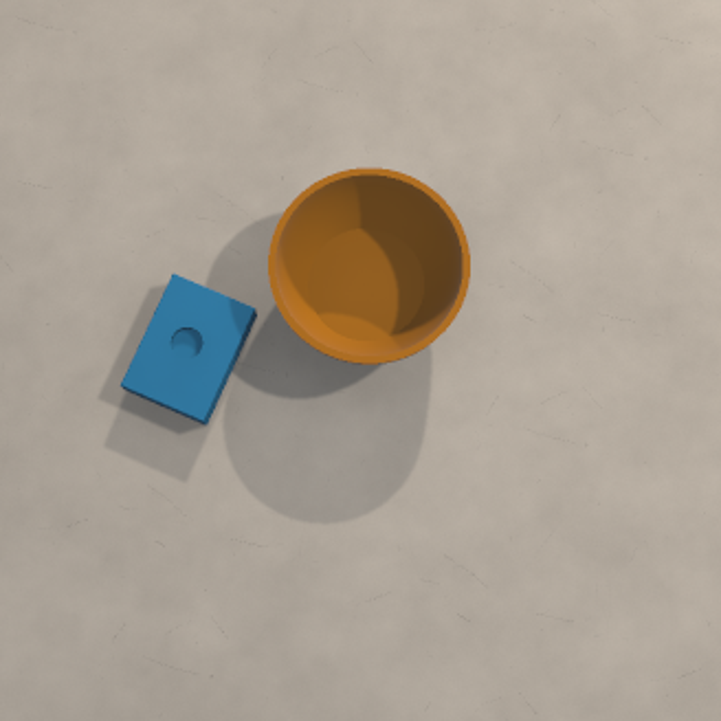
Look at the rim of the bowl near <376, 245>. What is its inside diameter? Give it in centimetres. 10.8
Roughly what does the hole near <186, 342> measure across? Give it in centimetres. 1.9
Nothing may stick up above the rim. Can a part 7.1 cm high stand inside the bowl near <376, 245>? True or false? false
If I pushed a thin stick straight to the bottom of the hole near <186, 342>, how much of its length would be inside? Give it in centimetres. 0.5
